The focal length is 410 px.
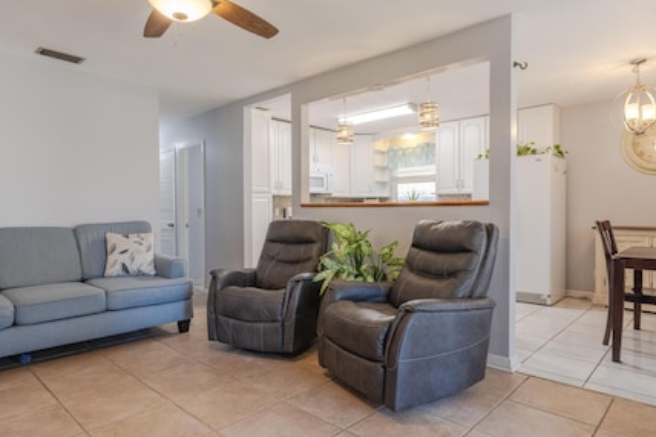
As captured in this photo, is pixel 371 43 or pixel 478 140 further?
pixel 478 140

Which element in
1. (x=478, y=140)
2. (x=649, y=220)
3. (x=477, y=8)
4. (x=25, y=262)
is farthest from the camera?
(x=478, y=140)

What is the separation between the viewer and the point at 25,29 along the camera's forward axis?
121 inches

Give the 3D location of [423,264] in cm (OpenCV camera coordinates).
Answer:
(65, 31, 283)

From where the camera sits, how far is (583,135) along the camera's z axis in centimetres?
531

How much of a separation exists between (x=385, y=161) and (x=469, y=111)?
1.88 m

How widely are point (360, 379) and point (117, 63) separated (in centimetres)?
352

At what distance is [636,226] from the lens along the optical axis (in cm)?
476

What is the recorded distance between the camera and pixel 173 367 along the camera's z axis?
284cm

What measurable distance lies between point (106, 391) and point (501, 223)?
9.14 feet

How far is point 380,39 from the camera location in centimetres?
329

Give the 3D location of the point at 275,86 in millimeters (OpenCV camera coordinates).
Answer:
(-588, -1450, 4557)

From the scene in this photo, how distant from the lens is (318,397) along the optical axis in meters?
2.40

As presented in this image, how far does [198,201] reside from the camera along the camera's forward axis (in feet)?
18.8

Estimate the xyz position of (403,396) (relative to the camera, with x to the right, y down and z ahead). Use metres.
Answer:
(0.39, 0.92, 2.15)

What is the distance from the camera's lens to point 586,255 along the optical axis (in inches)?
207

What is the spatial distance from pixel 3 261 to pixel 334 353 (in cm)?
281

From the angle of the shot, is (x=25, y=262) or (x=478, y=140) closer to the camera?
(x=25, y=262)

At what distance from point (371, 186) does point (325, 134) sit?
1218 millimetres

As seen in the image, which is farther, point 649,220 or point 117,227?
point 649,220

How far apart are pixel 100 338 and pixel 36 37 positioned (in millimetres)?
2440

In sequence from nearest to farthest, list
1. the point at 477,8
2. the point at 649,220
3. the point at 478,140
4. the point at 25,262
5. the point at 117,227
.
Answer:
the point at 477,8, the point at 25,262, the point at 117,227, the point at 649,220, the point at 478,140

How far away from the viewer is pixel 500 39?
9.62ft
